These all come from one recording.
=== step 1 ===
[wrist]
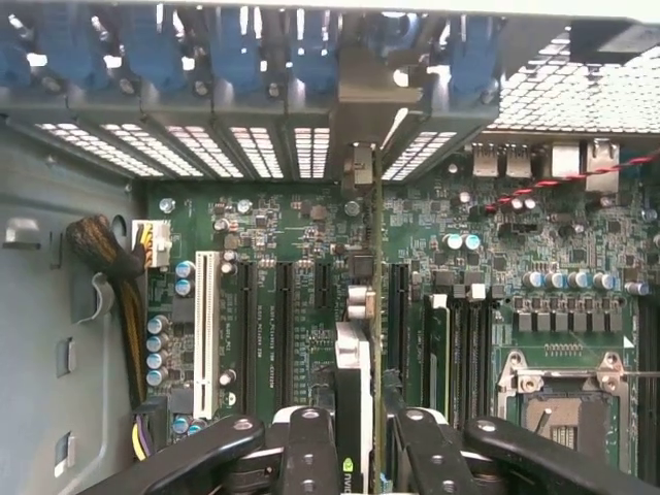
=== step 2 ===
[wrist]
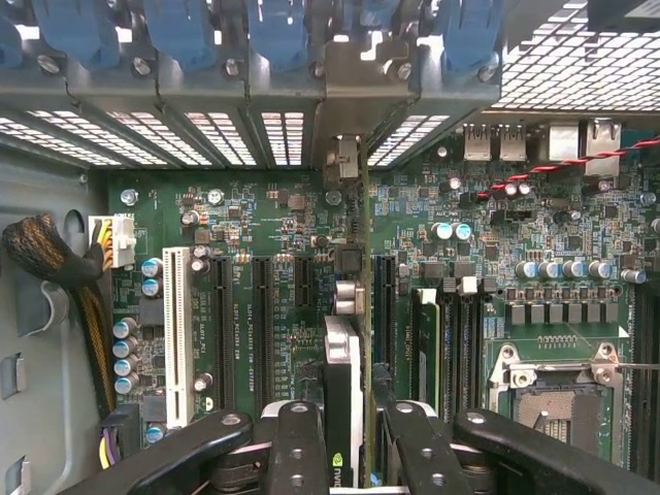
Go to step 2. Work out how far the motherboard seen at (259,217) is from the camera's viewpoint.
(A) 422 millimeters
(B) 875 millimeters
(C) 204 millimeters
C

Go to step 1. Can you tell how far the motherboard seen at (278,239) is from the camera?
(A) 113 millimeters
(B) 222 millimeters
B

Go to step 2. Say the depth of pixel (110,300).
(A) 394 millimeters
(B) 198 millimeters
B

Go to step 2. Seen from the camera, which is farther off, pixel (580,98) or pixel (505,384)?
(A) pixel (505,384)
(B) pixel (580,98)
A

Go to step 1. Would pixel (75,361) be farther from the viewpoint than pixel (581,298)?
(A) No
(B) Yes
A

